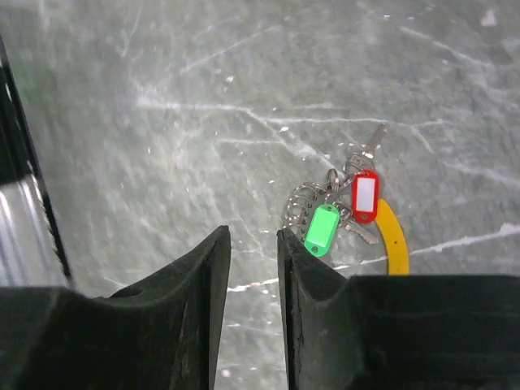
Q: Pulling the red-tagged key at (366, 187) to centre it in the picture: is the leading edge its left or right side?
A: left
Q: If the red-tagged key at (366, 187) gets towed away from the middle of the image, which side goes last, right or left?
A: left
